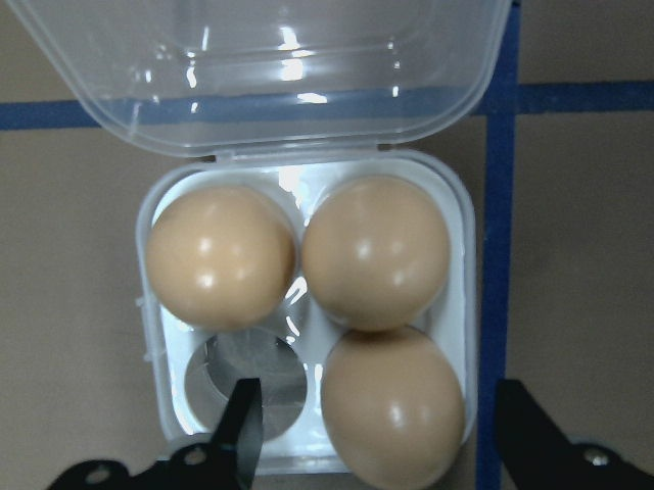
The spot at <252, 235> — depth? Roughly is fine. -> Approx. 122 mm.
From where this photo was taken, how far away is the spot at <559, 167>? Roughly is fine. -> Approx. 168 mm.
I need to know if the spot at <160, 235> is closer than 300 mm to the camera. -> Yes.
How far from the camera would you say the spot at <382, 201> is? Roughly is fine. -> Approx. 123 mm.
